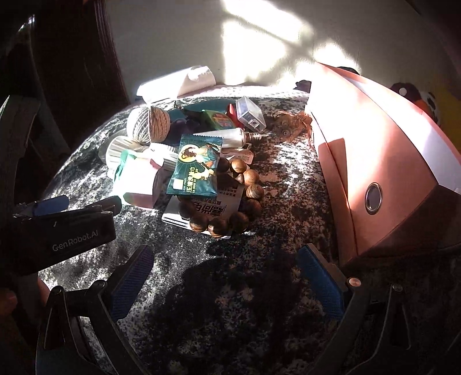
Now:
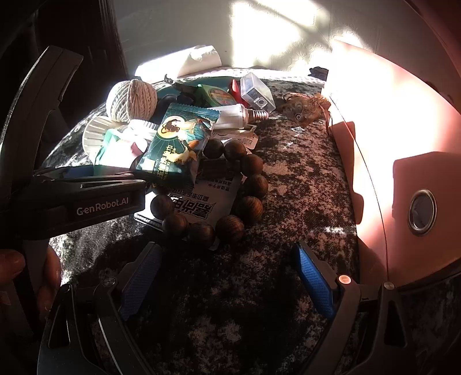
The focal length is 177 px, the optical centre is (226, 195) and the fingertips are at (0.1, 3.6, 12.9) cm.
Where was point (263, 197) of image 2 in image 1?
[260, 199]
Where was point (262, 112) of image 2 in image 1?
[257, 134]
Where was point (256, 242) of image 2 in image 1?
[258, 230]
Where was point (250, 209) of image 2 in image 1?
[252, 208]
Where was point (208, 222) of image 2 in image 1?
[222, 218]
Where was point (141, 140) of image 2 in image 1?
[160, 158]
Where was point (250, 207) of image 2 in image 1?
[252, 207]
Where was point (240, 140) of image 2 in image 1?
[240, 157]
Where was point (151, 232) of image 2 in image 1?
[178, 230]
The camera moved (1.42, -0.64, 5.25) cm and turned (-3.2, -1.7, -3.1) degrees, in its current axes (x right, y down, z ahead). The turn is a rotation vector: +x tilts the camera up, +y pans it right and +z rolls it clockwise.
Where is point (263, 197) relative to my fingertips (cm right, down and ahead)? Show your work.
Same point in image 1: (260, 199)
Lens distortion: small
Corrected for the turn = (260, 199) rotated by (3.2, 1.7, 3.1) degrees = (265, 191)
Disparity in y = 191 - 197 = -6 px, too small to triangulate
Estimated depth: about 13.6 cm
Right of the camera = (x - centre x) * depth / focal length = (263 - 226) * 13.6 / 177 = 2.8 cm
Down from the camera = (y - centre y) * depth / focal length = (197 - 195) * 13.6 / 177 = 0.2 cm
Offset = (right, down, depth) - fingertips = (2.8, 0.2, 13.6) - (0.1, 3.6, 12.9) = (2.7, -3.4, 0.7) cm
Between the fingers? no
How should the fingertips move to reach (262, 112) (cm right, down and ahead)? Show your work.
Same point in image 1: (257, 134)
Lens distortion: too large to triangulate
Estimated depth: about 17.9 cm
Right of the camera: about 4.1 cm
Down from the camera: about -9.2 cm
Offset = (right, down, depth) - fingertips = (4.1, -9.2, 17.9) - (0.1, 3.6, 12.9) = (4.0, -12.8, 5.0) cm
Between the fingers? no
